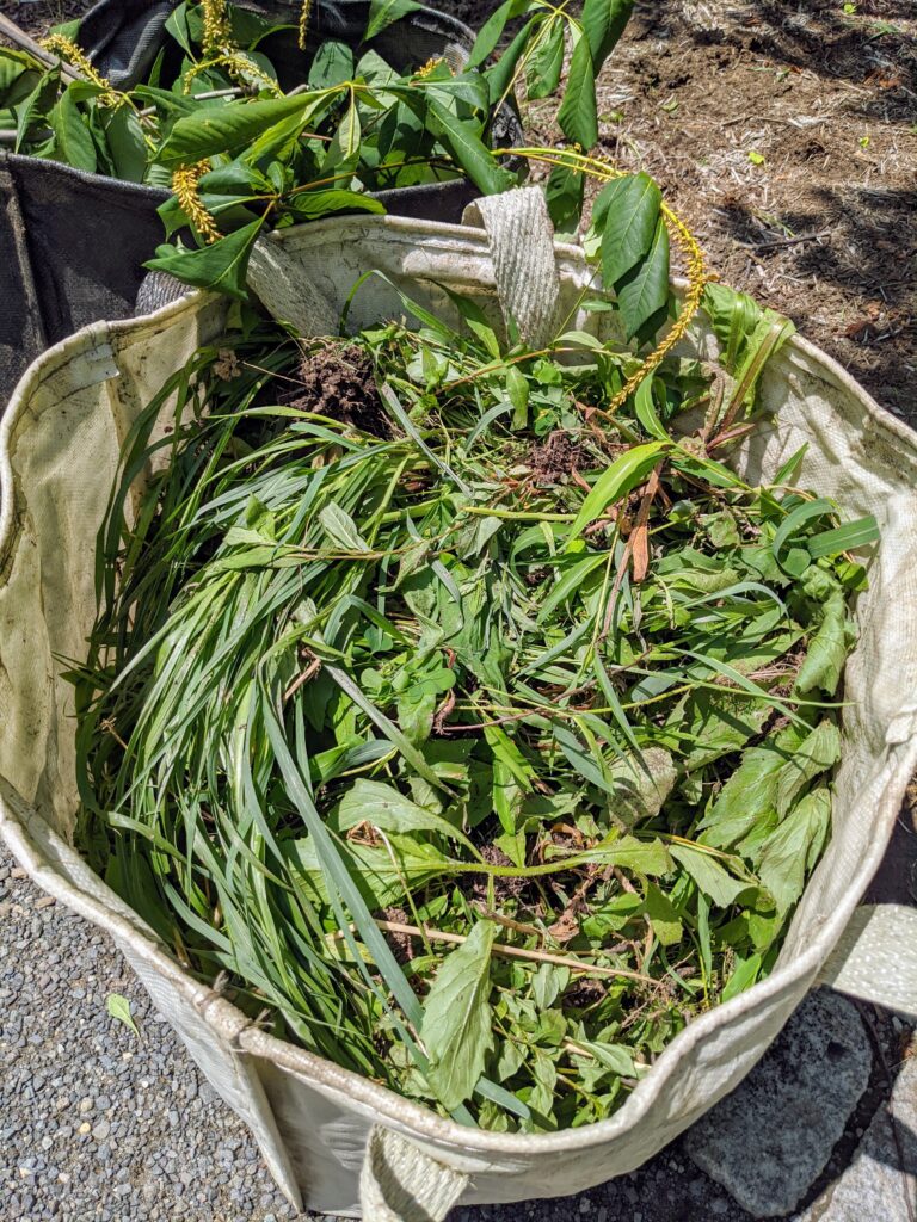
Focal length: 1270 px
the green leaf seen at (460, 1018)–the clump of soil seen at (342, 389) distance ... 40.3 cm.
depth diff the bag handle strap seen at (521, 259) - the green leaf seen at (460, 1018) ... 18.0 cm.
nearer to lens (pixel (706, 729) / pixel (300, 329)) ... Pixel (706, 729).
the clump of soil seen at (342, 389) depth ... 81.1 cm.
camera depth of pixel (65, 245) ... 86.5 cm.
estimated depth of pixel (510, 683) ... 71.7 cm.
